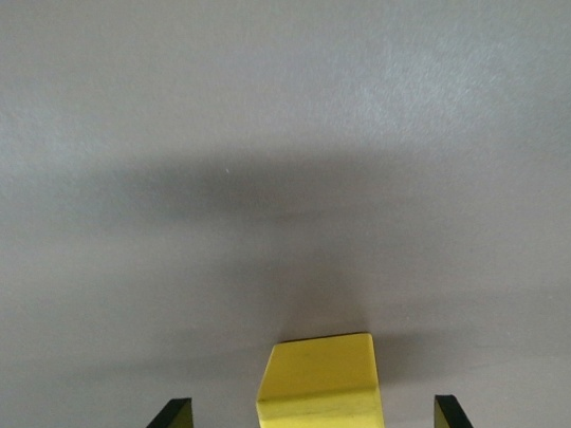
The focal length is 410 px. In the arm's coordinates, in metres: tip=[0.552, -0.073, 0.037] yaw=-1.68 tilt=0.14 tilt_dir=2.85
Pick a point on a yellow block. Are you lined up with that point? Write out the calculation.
Yellow block: at (318, 404)
Going straight down, the gripper lands at: (313, 404)
Gap right in the image ≈ 0.002 m
Gap up in the image ≈ 0.000 m
Image right, in the arm's axes = (cos(yaw), sin(yaw)) = (cos(-1.68), sin(-1.68)) = (-0.109, -0.994)
Image up, in the arm's axes = (-sin(yaw), cos(yaw)) = (0.994, -0.109)
Move = gap right × image right + gap up × image up = 0.002 × (-0.109, -0.994) + 0.000 × (0.994, -0.109) = (0.000, -0.002) m
New position = tip + move = (0.552, -0.073) + (0.000, -0.002) = (0.552, -0.075) m
Length of the move = √(0.000² + (-0.002)²) = 0.002 m
Lined up (within 0.02 m)? 0.002 < 0.02, so yes
